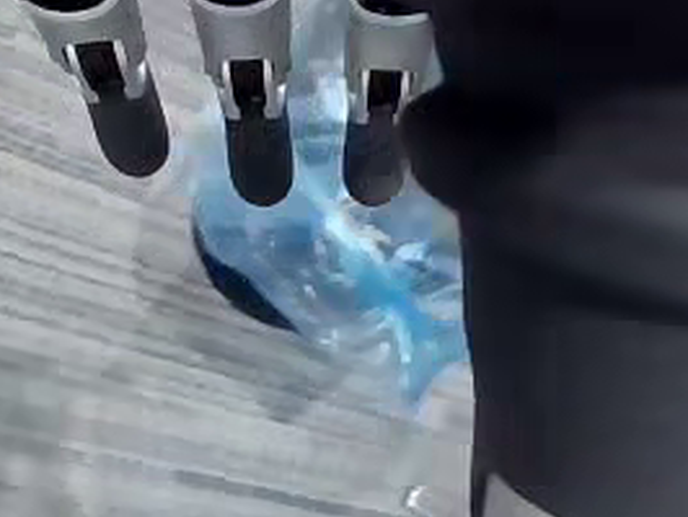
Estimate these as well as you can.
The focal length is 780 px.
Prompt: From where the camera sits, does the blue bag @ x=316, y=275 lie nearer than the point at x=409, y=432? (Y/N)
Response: Y

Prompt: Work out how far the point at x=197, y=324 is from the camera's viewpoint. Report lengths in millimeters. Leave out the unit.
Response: 657

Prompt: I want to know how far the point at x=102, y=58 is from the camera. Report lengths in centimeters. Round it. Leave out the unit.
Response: 15

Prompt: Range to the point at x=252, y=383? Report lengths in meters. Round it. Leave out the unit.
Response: 0.67

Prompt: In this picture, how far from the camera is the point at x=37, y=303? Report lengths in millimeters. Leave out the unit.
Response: 601

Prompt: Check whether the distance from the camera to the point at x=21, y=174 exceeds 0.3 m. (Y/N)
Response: Y

